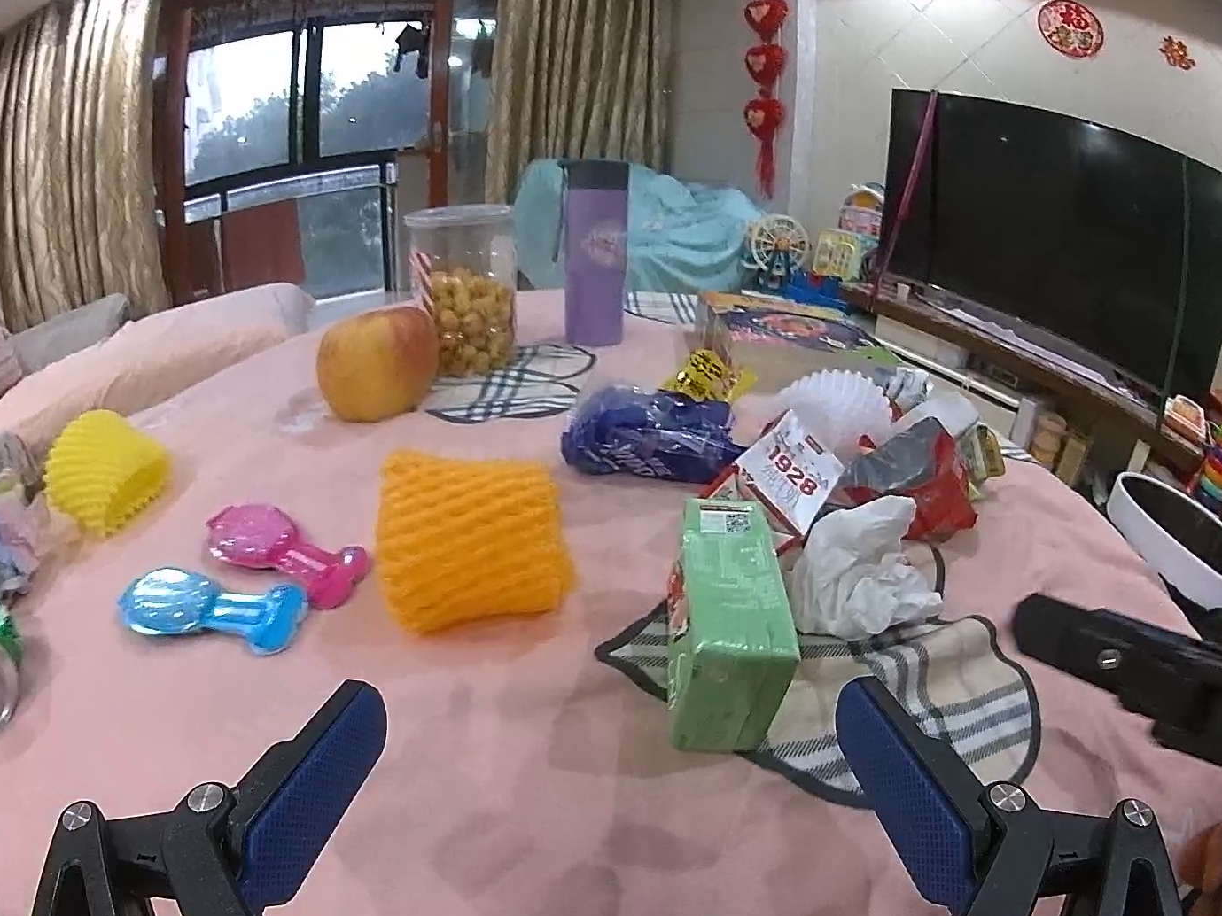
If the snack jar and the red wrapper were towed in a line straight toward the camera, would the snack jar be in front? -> no
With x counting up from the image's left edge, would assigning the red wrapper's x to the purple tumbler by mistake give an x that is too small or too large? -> too large
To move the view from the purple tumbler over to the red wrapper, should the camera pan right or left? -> right
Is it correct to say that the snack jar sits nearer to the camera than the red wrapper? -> no
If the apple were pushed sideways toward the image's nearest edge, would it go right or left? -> left
